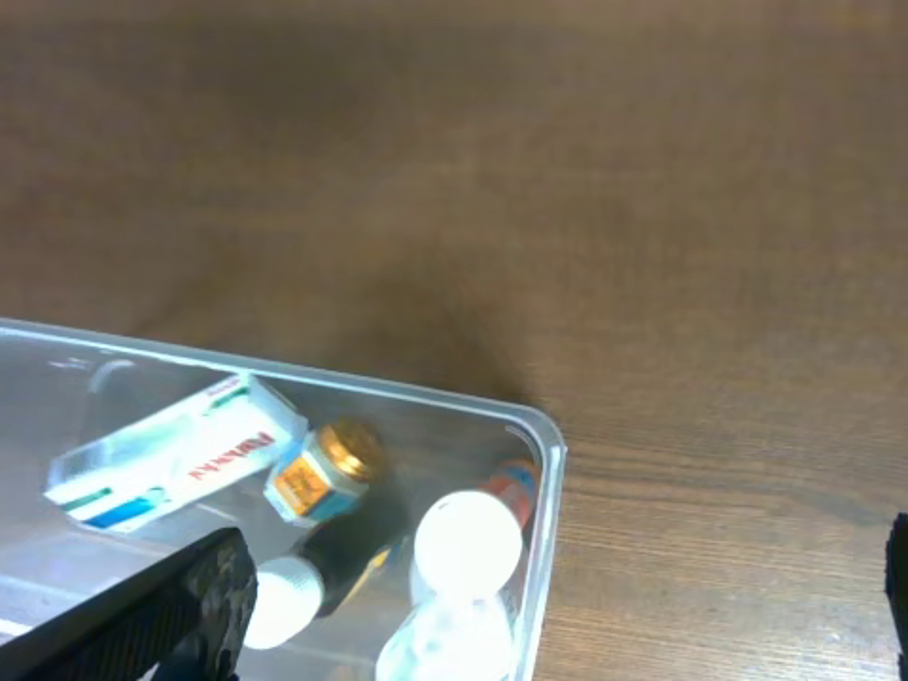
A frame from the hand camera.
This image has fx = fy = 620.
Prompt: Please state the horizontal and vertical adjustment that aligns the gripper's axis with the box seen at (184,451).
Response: left by 18.5 cm and down by 11.1 cm

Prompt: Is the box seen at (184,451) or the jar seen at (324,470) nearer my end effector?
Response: the jar

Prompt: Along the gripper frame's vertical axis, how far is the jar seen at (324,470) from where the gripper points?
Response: down by 11.7 cm

